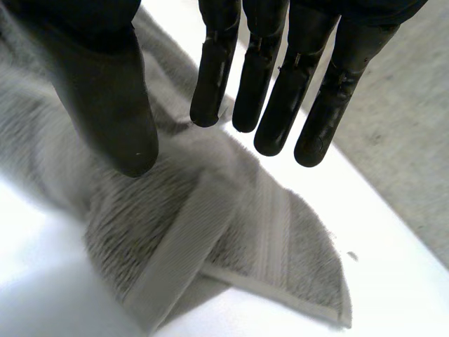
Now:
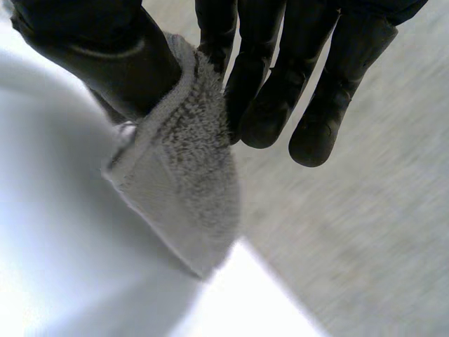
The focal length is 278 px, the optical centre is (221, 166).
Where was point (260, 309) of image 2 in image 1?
[379, 230]
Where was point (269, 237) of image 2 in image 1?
[385, 163]
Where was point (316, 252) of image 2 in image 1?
[448, 180]
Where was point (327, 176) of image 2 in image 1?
out of view
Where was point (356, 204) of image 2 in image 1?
out of view
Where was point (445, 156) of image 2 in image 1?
out of view
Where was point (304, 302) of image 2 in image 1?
[422, 234]
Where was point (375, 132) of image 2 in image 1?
out of view
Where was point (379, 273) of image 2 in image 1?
out of view
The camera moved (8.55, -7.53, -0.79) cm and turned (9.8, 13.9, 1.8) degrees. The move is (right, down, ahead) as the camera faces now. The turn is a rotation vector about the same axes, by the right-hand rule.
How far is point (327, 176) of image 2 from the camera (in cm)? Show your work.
In image 1: out of view, so can't triangulate
Estimated depth ≈ 58.1 cm
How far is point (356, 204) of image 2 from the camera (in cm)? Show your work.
In image 1: out of view, so can't triangulate
Estimated depth ≈ 55.7 cm
